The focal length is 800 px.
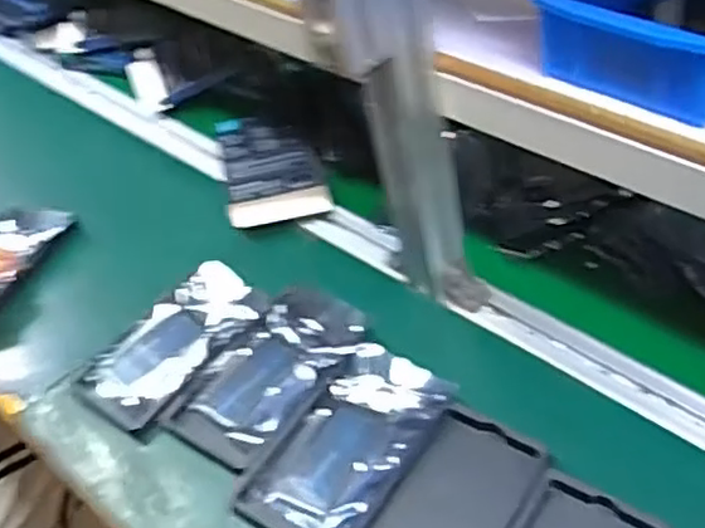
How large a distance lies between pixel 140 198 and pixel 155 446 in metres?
0.418

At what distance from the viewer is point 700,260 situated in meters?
0.649

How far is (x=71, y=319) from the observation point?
836mm

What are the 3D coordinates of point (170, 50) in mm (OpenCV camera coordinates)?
(-218, -262, 985)

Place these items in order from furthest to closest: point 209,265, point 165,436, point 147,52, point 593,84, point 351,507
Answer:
1. point 147,52
2. point 209,265
3. point 165,436
4. point 351,507
5. point 593,84

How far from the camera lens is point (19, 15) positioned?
1149mm

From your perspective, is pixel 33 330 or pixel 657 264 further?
pixel 33 330

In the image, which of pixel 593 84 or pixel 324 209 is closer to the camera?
pixel 593 84

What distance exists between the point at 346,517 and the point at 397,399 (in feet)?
0.378

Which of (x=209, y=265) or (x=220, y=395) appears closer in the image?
(x=220, y=395)

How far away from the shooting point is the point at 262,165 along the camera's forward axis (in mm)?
858

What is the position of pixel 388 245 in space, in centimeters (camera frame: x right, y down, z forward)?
(3.7, -1.9, 76.0)

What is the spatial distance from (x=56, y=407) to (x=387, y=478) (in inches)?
11.27

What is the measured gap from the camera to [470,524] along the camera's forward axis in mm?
552

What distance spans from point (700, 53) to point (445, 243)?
0.291 meters

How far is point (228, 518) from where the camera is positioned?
0.592m

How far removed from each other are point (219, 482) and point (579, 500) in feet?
0.855

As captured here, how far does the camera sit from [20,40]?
3.796 ft

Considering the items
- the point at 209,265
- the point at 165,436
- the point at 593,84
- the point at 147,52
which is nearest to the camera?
the point at 593,84

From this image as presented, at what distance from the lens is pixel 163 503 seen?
0.614 metres

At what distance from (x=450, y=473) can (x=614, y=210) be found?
28.0cm

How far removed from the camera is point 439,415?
2.019ft

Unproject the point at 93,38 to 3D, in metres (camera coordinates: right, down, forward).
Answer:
(-0.329, -0.294, 1.054)
